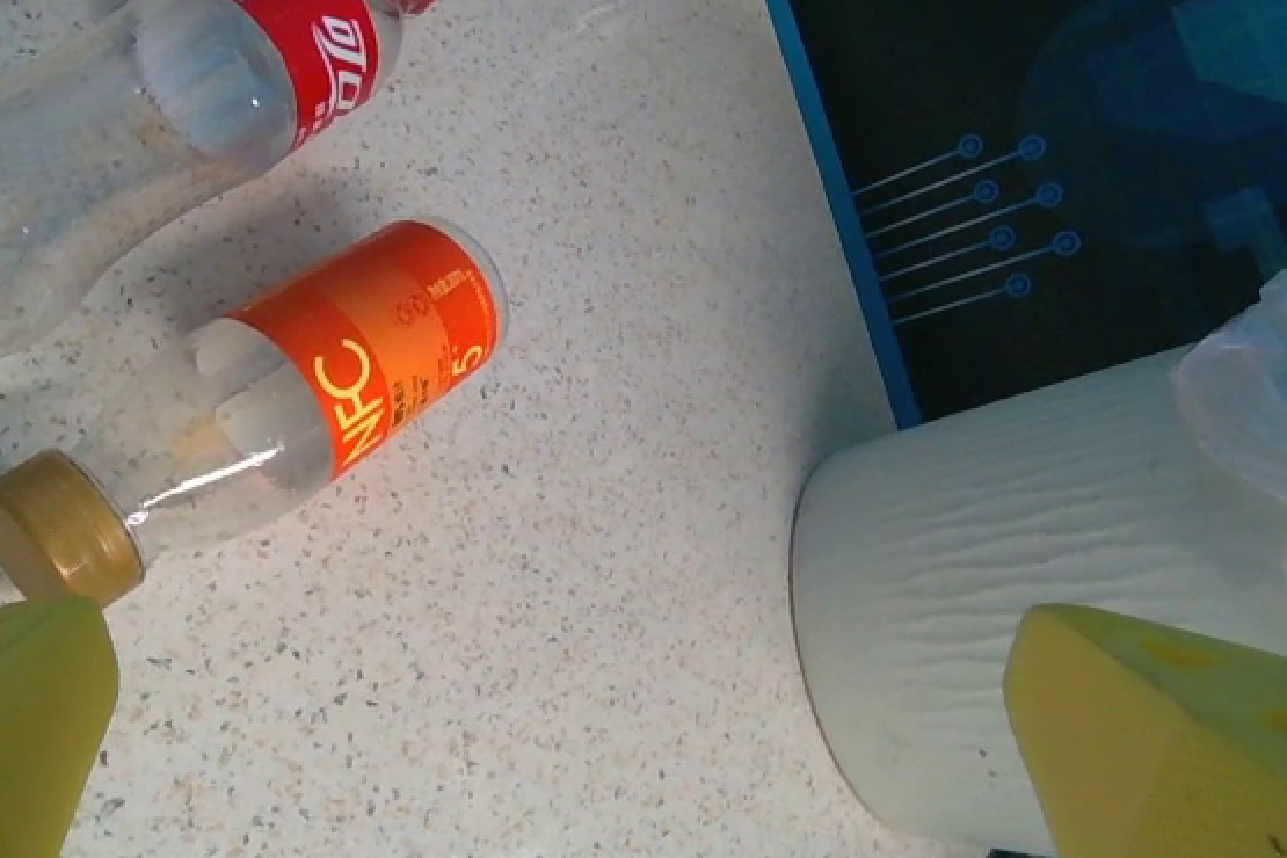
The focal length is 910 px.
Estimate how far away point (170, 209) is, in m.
0.248
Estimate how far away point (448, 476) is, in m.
0.341
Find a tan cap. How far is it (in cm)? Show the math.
Position in the image: (59, 536)
Opposite edges: (16, 469), (99, 603)
Span in pixels = sqrt((99 - 16)^2 + (603 - 469)^2) = 158 px
Real span ≈ 3.6 cm
Distance = focal length * real span / span in pixels = 910 * 3.6 / 158 = 20.7 cm
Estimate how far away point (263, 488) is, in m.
0.235
